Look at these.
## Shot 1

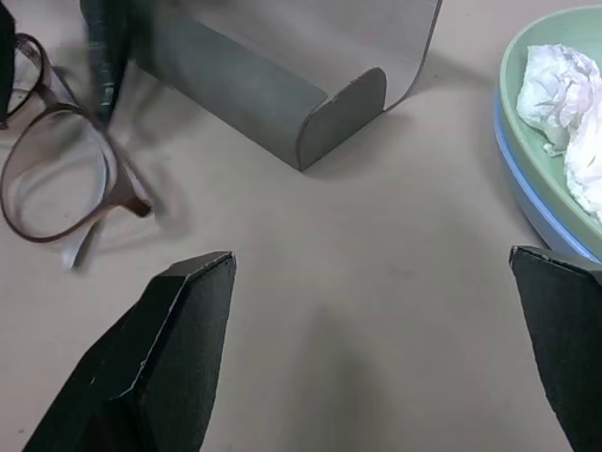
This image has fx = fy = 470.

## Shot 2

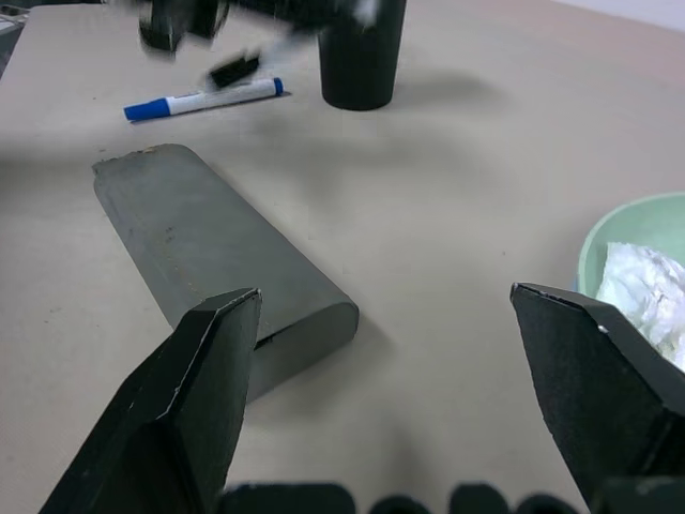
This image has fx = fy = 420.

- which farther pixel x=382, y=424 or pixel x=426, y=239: pixel x=426, y=239
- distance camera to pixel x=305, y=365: 16.4 cm
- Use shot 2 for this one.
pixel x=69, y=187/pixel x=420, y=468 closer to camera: pixel x=420, y=468
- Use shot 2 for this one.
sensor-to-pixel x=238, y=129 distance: 32.4 cm
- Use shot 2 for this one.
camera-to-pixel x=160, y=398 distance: 6.0 cm
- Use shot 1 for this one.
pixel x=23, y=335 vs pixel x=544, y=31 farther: pixel x=544, y=31
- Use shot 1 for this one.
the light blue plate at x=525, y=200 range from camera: 15.2 cm
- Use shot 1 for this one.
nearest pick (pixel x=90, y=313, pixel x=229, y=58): pixel x=90, y=313
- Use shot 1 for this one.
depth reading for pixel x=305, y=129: 16.9 cm
